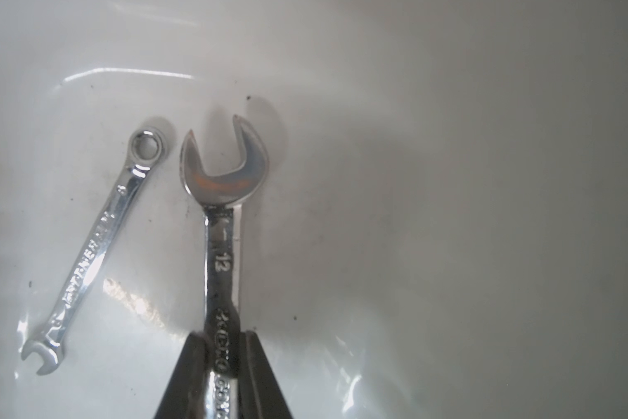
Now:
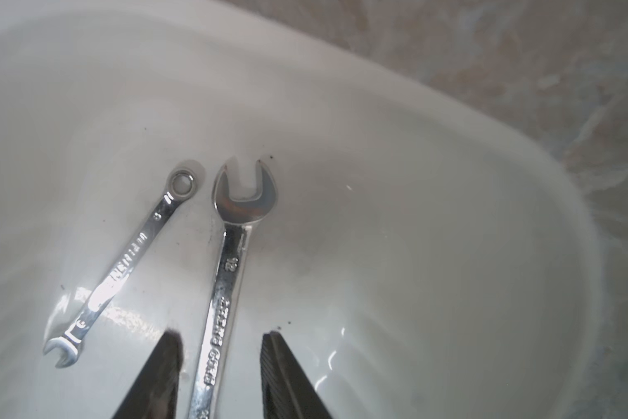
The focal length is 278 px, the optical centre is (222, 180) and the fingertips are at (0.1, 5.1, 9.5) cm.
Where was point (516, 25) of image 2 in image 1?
out of view
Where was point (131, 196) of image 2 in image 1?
[88, 168]
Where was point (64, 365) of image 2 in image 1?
[46, 372]
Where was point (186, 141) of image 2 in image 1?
[144, 93]
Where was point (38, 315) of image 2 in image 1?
[6, 317]
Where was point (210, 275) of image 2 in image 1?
[195, 261]
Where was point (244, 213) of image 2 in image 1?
[226, 189]
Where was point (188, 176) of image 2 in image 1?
[154, 137]
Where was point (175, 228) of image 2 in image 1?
[145, 202]
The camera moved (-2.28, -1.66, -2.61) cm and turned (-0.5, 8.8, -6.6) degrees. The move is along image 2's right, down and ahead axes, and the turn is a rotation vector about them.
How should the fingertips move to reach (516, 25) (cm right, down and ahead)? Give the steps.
Match in image 1: out of view, so can't triangulate
Depth ≈ 12.0 cm
Right of the camera ≈ 12.7 cm
Down from the camera ≈ -6.2 cm
Offset = (right, down, depth) − fingertips = (12.7, -6.2, 12.0) − (0.1, 5.1, 9.5) = (12.6, -11.3, 2.5) cm
Between the fingers? no
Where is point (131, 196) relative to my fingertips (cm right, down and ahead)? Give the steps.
Match in image 1: (88, 168)
Lens distortion: small
With the camera's turn undone = (88, 168) rotated by (0.5, -8.8, 6.6) degrees = (33, 145)
Parallax in x = 33 − 131 = -98 px
Pixels from centre = 33 − 222 = -189 px
Depth = (focal length × move right − pixels from centre × move ahead) ÷ parallax = (278 × (-2.28) − (-189) × (-2.61)) ÷ (-98) = (-633.84 − 493.29) ÷ (-98) = -1127.13 ÷ (-98) = 11.5 cm
Right of the camera = (x − centre x) × depth ÷ focal length = (131 − 222) × 11.5 ÷ 278 = -3.8 cm
Down from the camera = (y − centre y) × depth ÷ focal length = (196 − 180) × 11.5 ÷ 278 = 0.7 cm
Offset = (right, down, depth) − fingertips = (-3.8, 0.7, 11.5) − (0.1, 5.1, 9.5) = (-3.9, -4.4, 2.0) cm
Between the fingers? no
